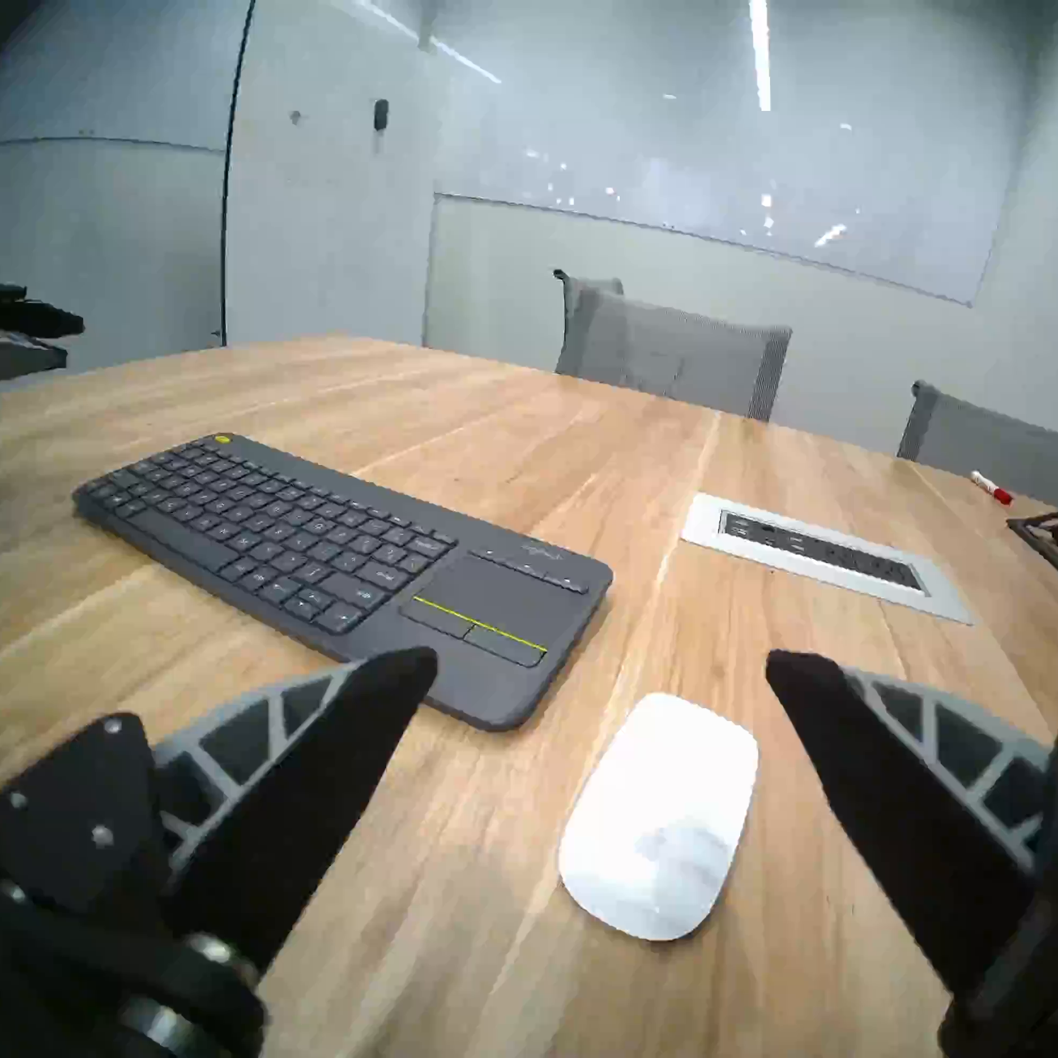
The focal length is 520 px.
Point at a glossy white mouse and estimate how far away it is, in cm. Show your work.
Position in the image: (662, 811)
Edge pixels: (584, 784), (735, 852)
Apparent size = sqrt((735 - 584)^2 + (852 - 784)^2) = 166 px
Real size: about 5.8 cm
Distance from the camera = focal length * real size / apparent size = 520 * 5.8 / 166 = 18.2 cm
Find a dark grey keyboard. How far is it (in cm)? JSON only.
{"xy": [340, 554], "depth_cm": 28.1}
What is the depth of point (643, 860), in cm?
16.2
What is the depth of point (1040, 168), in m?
1.68
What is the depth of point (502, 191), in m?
2.63
